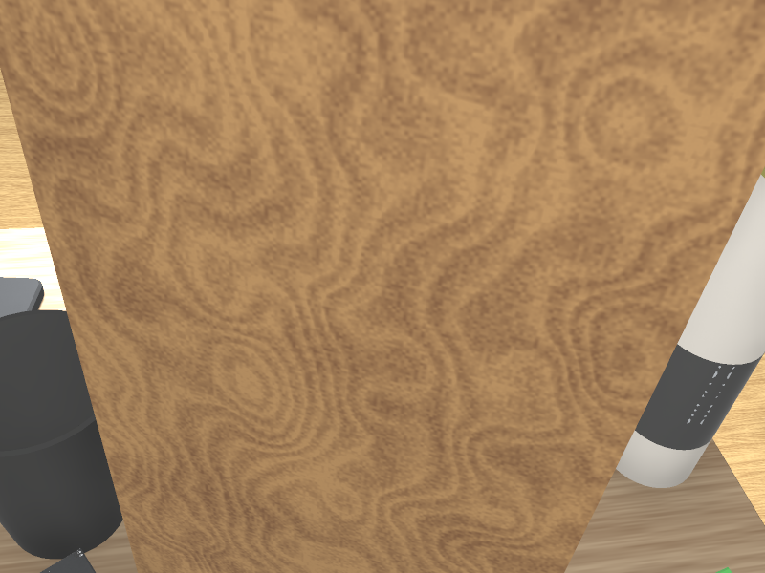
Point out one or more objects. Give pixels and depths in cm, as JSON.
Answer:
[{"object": "cup", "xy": [65, 470], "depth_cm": 34.6}]

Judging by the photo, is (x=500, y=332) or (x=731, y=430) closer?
(x=500, y=332)

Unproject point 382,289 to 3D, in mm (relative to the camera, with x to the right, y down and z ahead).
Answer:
(0, 1, 203)

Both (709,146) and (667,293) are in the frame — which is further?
(667,293)

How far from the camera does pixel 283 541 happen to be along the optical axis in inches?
12.00

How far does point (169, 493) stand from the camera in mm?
306

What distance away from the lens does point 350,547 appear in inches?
11.53

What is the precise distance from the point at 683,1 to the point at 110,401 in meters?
0.227

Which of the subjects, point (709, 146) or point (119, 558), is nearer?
point (709, 146)

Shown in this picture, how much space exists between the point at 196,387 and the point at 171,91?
4.34 inches

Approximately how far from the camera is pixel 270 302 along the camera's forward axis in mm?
218

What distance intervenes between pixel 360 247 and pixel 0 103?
7.752ft

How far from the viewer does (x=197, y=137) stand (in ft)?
0.615

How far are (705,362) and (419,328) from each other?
25.1cm

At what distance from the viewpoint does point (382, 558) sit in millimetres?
291

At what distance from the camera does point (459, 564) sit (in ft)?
0.915

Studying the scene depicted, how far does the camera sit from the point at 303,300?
0.213 meters

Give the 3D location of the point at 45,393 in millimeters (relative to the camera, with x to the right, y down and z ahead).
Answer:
(-186, 59, 415)
